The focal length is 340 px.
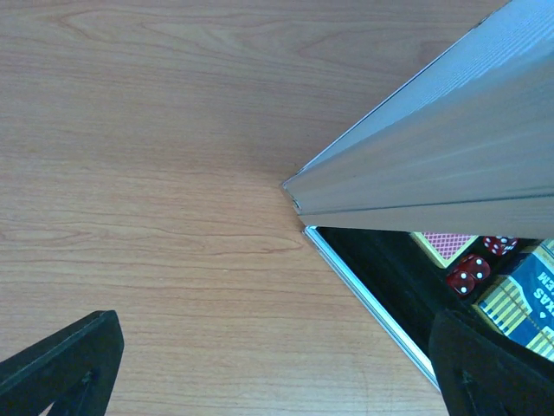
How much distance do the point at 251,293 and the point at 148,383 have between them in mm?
93

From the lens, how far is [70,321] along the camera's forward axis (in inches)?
9.36

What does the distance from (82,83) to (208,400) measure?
0.859ft

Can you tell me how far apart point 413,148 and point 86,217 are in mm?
243

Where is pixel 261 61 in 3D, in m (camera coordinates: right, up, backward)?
(-0.010, 0.125, -0.284)

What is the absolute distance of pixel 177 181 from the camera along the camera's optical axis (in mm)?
261

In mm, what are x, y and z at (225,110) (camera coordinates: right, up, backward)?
(-39, 80, -274)

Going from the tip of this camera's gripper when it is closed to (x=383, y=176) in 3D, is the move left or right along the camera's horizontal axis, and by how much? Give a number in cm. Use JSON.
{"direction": "right", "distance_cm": 3.3}

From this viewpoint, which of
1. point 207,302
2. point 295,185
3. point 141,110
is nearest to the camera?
point 295,185

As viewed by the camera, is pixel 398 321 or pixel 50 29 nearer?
pixel 398 321

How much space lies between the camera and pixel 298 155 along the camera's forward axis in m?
0.269

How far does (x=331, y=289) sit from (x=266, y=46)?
0.206 meters

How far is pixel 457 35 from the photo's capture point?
0.297 m

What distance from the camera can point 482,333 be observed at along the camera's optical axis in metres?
0.076

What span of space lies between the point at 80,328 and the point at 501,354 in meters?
0.092

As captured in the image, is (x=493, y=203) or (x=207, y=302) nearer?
(x=493, y=203)

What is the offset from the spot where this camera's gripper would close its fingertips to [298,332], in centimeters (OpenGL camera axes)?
(1.7, -5.4, -14.8)

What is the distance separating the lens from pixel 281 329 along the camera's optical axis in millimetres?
244

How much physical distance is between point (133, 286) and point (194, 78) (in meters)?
0.171

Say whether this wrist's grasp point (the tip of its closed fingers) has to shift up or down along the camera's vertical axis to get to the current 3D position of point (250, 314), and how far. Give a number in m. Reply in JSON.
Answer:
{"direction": "down", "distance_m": 0.041}

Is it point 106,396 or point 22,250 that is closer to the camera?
point 106,396

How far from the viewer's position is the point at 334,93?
28.1cm

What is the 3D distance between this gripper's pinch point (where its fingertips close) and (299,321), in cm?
15.8

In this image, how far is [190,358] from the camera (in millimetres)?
237

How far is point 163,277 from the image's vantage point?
24.6cm

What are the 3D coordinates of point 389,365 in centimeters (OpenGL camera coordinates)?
(8.4, -11.2, -24.2)

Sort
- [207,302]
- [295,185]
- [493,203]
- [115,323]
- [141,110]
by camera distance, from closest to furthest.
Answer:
1. [493,203]
2. [115,323]
3. [295,185]
4. [207,302]
5. [141,110]
